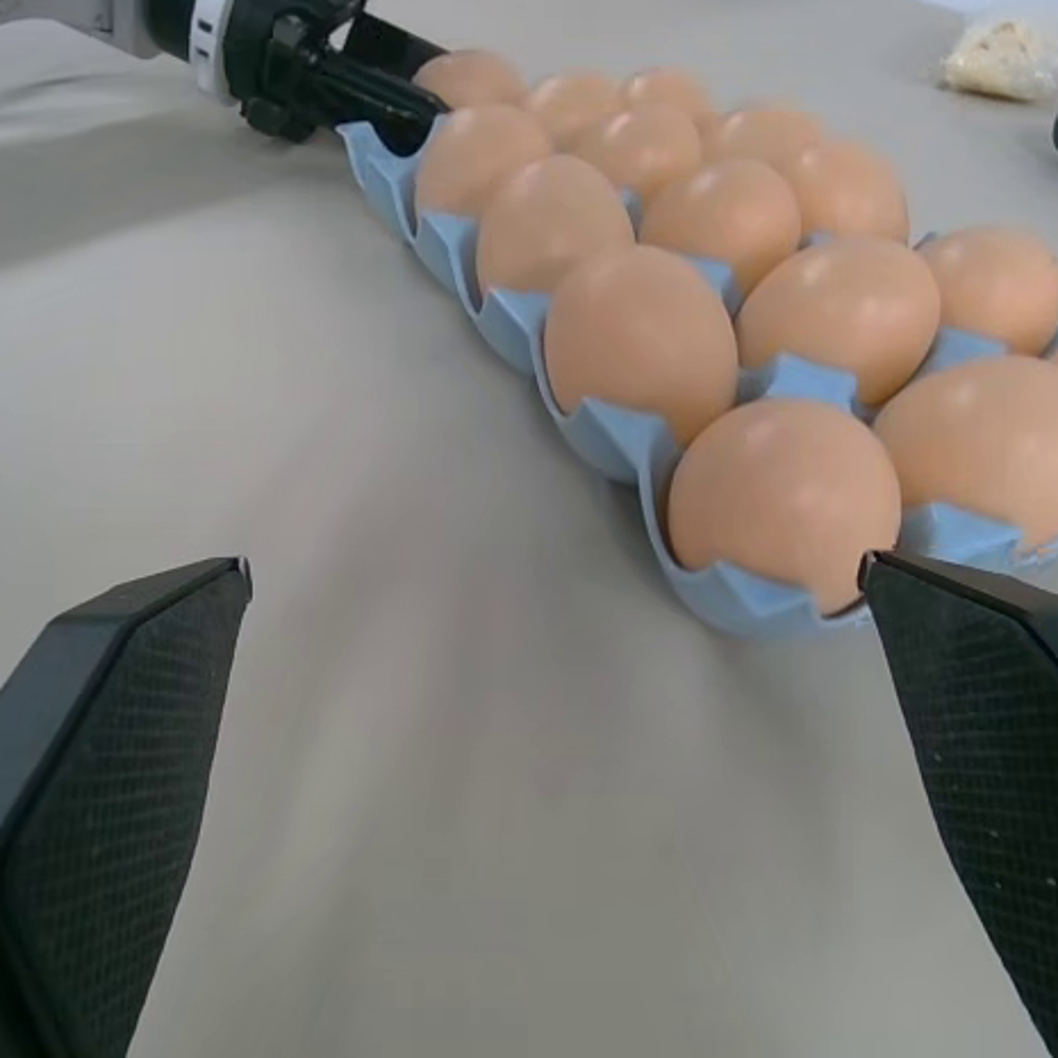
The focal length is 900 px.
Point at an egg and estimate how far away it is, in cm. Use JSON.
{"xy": [783, 490], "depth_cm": 15.5}
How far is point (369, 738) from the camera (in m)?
0.162
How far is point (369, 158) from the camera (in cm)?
27.6
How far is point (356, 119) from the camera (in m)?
0.309
